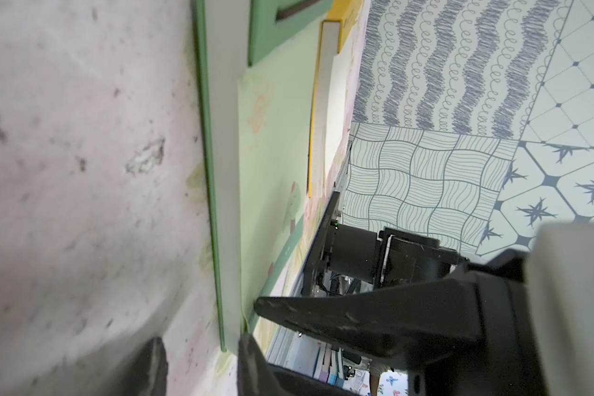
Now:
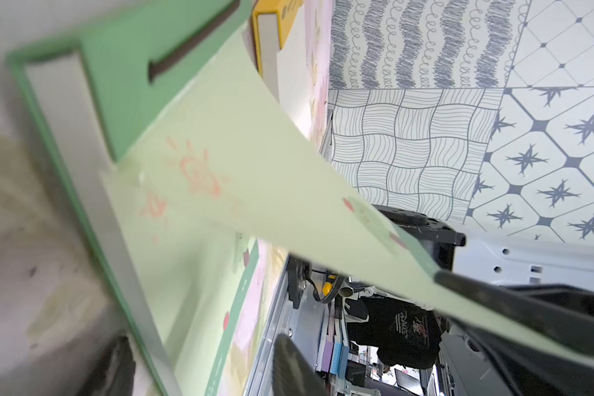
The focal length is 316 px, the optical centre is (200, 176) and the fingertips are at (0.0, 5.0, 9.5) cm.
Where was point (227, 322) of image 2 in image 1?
[271, 271]
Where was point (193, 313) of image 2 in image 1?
[258, 245]
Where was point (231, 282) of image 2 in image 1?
[280, 239]
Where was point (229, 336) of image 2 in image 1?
[271, 284]
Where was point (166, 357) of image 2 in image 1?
[240, 264]
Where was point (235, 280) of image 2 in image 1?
[282, 240]
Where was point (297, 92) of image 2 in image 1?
[338, 101]
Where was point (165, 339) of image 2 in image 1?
[242, 250]
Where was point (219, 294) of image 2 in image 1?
[273, 244]
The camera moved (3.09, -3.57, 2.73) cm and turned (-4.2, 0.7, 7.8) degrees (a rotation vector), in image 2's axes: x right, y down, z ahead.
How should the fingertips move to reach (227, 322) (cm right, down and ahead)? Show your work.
Same point in image 1: (271, 271)
Lens distortion: small
Corrected for the turn = (271, 271) rotated by (4.2, -0.7, -7.8) degrees = (276, 236)
Disparity in y = 236 - 322 = -86 px
Pixels from centre = 236 - 176 = 60 px
Depth = (focal length * move down - pixels from centre * move ahead) / disparity = (316 * (-3.57) - 60 * 2.73) / (-86) = (-1128.12 - 163.8) / (-86) = -1291.92 / (-86) = 15.0 cm
Right of the camera ≈ 1.3 cm
Down from the camera ≈ 6.5 cm
Offset = (right, down, depth) - fingertips = (1.3, 6.5, 15.0) - (0.0, 5.0, 9.5) = (1.3, 1.5, 5.5) cm
Between the fingers? no
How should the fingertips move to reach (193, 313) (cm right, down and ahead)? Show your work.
Same point in image 1: (258, 245)
Lens distortion: small
Corrected for the turn = (258, 245) rotated by (4.2, -0.7, -7.8) degrees = (260, 213)
Disparity in y = 213 - 313 = -100 px
Pixels from centre = 213 - 176 = 37 px
Depth = (focal length * move down - pixels from centre * move ahead) / disparity = (316 * (-3.57) - 37 * 2.73) / (-100) = (-1128.12 - 101.01) / (-100) = -1229.13 / (-100) = 12.3 cm
Right of the camera ≈ -0.3 cm
Down from the camera ≈ 5.0 cm
Offset = (right, down, depth) - fingertips = (-0.3, 5.0, 12.3) - (0.0, 5.0, 9.5) = (-0.3, 0.0, 2.8) cm
Between the fingers? no
